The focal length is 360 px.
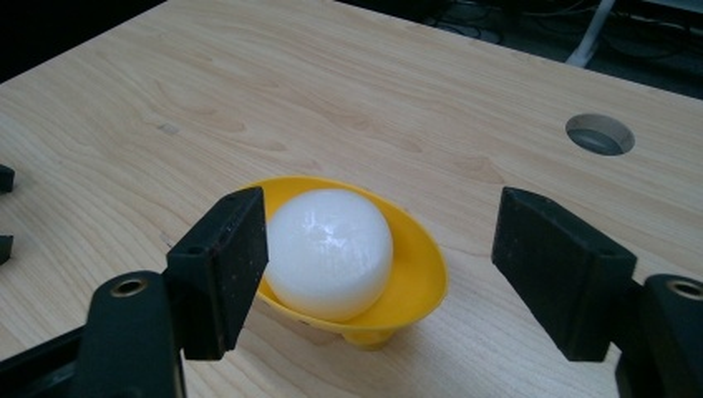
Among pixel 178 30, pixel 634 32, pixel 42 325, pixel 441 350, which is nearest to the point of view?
pixel 441 350

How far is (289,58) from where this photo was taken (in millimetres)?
387

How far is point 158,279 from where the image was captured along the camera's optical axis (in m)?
0.067

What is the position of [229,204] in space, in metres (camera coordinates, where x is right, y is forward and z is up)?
(-0.030, 0.089, -0.002)

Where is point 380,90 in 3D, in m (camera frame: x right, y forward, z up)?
(0.028, 0.342, 0.103)

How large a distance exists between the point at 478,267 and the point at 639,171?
0.152 m

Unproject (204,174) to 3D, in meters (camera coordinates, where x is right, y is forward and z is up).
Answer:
(-0.118, 0.290, 0.019)

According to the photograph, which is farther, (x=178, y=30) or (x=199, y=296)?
(x=178, y=30)

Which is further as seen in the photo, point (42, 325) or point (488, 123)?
point (488, 123)

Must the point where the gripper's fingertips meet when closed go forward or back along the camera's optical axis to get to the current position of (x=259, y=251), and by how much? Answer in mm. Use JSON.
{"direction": "back", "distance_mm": 19}

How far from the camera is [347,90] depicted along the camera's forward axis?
0.345 metres

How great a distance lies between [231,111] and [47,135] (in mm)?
175

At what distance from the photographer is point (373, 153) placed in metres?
0.292

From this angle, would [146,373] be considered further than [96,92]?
No

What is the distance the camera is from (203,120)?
334mm

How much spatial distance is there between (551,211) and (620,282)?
2.1cm

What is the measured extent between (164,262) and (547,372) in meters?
0.240

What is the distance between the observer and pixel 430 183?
0.270 meters

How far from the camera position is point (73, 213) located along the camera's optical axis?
0.276 metres

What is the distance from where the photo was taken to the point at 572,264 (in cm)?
7.2

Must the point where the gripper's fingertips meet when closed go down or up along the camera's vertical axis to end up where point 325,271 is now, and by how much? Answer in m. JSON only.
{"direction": "down", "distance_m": 0.026}

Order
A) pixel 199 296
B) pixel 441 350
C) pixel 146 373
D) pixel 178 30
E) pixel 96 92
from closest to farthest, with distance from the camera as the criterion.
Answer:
pixel 146 373, pixel 199 296, pixel 441 350, pixel 96 92, pixel 178 30

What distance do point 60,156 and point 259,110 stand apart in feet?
0.588

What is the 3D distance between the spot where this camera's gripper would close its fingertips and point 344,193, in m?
0.079

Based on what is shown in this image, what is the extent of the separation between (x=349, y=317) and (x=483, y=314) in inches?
3.41

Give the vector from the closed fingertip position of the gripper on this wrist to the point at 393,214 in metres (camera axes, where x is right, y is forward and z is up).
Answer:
(0.014, 0.079, -0.002)

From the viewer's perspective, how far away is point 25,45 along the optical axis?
529 millimetres
